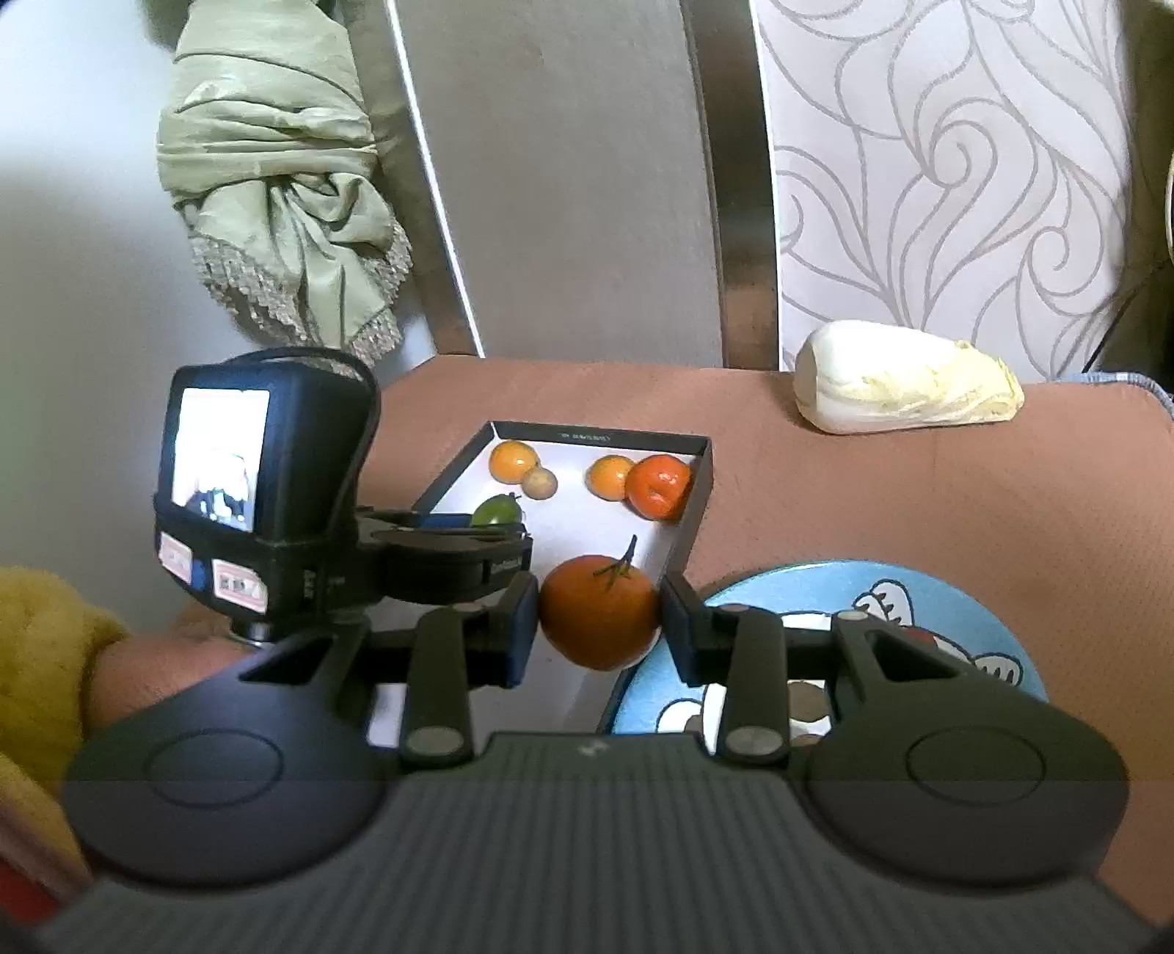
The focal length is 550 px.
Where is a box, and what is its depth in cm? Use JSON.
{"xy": [560, 697], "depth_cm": 25.8}
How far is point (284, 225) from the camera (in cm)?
43.7
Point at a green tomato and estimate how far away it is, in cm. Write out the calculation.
Location: (503, 508)
Edge pixels: (474, 511), (520, 507)
Size in pixels = √((520 - 474)² + (511 - 507)²) = 46 px
Actual size ≈ 2.7 cm
Depth = focal length × actual size / size in pixels = 550 × 2.7 / 46 = 32.3 cm
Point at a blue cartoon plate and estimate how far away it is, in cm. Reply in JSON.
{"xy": [939, 614], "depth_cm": 22.6}
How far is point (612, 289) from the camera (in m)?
0.527
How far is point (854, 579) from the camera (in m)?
0.253
